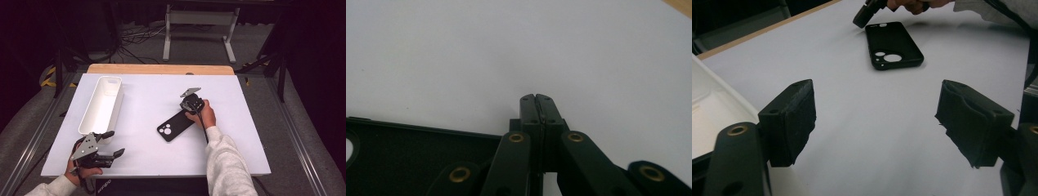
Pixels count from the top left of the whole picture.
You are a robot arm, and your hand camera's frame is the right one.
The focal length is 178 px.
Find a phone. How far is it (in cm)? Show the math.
Pixel: (892, 45)
Edge pixels: (868, 48), (914, 43)
Span in pixels = √((914 - 868)² + (48 - 43)²) = 46 px
True span ≈ 8.2 cm
Distance = focal length × true span / span in pixels = 178 × 8.2 / 46 = 31.7 cm
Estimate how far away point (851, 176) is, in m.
0.15
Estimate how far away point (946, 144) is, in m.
0.17
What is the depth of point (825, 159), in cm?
16.8
